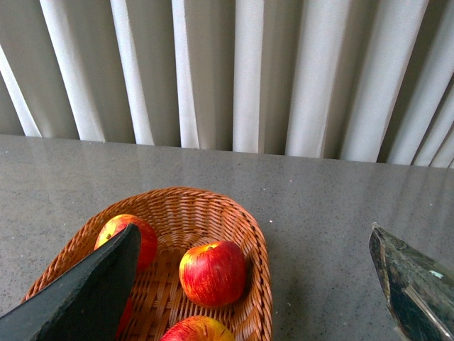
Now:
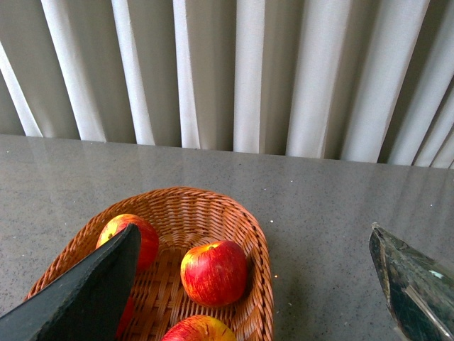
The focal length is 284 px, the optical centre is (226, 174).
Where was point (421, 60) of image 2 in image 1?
[420, 60]
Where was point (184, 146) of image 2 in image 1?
[183, 146]
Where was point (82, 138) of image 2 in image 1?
[81, 139]
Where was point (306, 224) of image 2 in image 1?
[306, 224]
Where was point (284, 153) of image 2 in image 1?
[283, 153]
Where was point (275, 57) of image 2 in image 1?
[274, 56]
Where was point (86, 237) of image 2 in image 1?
[84, 238]
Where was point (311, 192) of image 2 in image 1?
[311, 192]
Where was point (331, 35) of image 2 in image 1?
[330, 35]
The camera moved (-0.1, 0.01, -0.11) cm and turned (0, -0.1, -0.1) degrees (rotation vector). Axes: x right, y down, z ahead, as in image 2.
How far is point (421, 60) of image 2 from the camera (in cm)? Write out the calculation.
In image 1: (420, 60)
Lens distortion: small
Corrected for the turn = (420, 60) rotated by (0, 0.1, 0.1) degrees = (421, 60)
Parallax in x = 421 - 421 = 0 px, too small to triangulate
Depth ~ 55.2 cm
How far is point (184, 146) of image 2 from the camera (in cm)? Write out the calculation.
In image 1: (183, 146)
Lens distortion: small
Corrected for the turn = (183, 146) rotated by (0, 0.1, 0.1) degrees = (184, 146)
Parallax in x = 184 - 184 = 0 px, too small to triangulate
Depth ~ 72.0 cm
